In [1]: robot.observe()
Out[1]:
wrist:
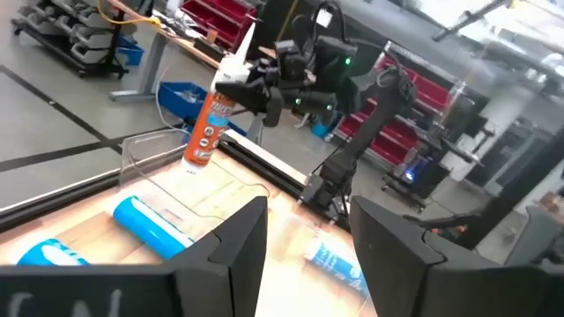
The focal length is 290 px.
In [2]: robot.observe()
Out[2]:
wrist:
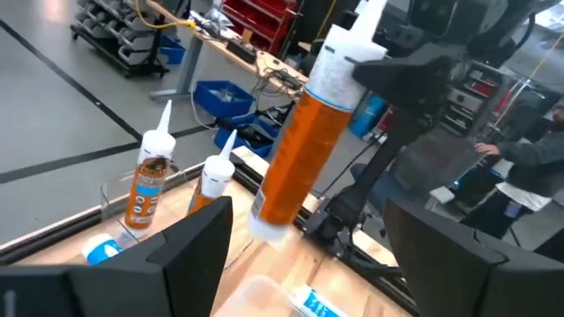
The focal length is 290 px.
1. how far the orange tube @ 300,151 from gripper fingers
15.1 centimeters.
